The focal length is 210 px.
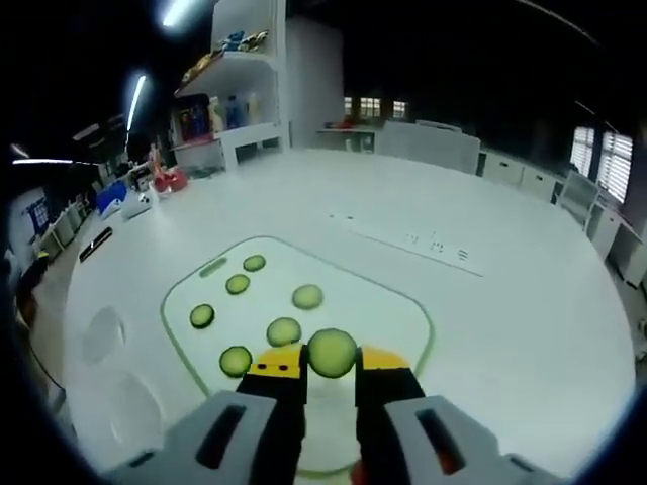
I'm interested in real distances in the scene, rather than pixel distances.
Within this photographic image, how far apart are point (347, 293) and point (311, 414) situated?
130 millimetres

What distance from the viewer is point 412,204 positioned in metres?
0.419

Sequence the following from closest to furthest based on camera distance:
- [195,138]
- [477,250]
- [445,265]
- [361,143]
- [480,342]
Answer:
[480,342]
[445,265]
[477,250]
[195,138]
[361,143]

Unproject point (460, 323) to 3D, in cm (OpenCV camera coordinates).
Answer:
(13.1, 8.3, 18.3)

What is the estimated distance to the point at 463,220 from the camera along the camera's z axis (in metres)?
0.363

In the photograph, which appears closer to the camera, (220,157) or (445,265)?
(445,265)

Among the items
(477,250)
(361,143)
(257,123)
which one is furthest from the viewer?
(361,143)

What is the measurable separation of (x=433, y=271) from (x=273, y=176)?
1.791 feet

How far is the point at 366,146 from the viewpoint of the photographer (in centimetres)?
260.6

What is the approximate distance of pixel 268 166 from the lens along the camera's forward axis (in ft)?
2.450

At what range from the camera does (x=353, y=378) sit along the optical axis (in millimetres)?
145

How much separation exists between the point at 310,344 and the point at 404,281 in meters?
0.162

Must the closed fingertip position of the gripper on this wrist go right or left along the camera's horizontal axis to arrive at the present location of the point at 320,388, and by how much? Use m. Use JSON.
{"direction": "left", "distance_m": 0.022}

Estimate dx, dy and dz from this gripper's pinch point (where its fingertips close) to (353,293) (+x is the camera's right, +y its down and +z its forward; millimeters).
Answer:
(8, -2, 94)

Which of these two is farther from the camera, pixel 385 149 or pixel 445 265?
pixel 385 149

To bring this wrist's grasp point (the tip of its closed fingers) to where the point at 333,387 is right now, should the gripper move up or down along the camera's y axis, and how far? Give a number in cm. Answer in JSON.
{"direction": "down", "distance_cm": 5.7}

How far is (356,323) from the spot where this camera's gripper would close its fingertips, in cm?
6.6

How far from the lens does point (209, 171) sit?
2.339 feet

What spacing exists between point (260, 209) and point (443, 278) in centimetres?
35.8

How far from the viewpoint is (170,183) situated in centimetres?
56.1

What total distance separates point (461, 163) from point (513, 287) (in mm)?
674

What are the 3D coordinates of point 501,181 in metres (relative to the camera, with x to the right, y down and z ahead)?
(1.567, -0.585, 1.485)

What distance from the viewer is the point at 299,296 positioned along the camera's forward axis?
0.706 ft

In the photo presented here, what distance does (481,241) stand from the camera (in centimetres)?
30.2

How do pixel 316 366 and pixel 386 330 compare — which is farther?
pixel 386 330

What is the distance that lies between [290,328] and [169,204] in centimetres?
61.3

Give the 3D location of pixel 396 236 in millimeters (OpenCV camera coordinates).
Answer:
(96, -10, 320)
